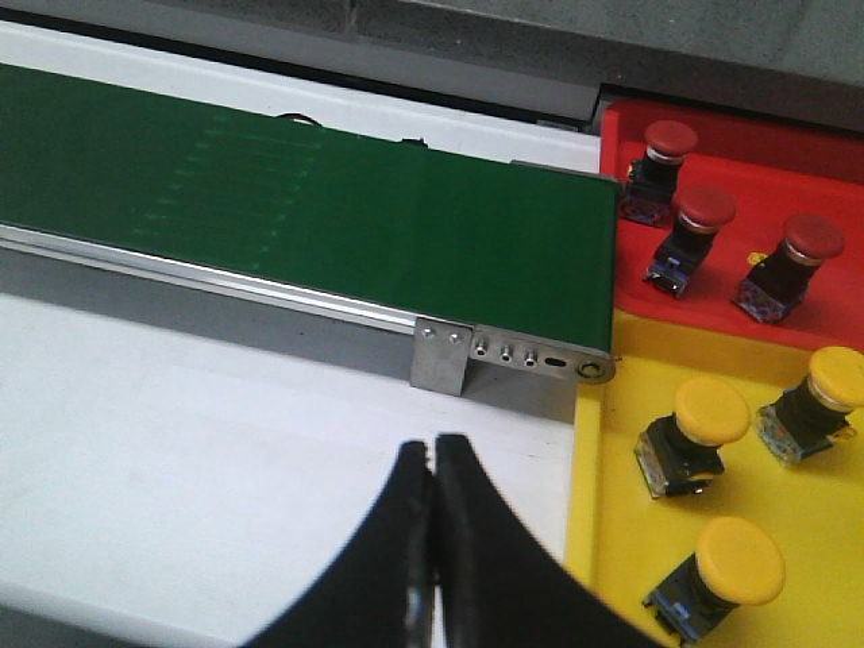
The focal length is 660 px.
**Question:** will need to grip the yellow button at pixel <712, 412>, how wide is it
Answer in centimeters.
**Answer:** Somewhere near 3.6 centimeters.

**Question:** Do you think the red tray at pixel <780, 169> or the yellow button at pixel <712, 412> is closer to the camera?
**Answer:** The closer one is the yellow button.

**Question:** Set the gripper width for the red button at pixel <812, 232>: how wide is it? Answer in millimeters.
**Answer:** I'd put it at 36 millimeters.

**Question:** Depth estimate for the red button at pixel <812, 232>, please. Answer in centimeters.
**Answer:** Estimated at 42.3 centimeters.

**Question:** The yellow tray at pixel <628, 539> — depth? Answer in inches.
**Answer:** Depth: 14.5 inches.

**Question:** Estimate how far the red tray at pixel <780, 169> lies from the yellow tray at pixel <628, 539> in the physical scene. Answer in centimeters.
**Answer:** Just about 39.0 centimeters.

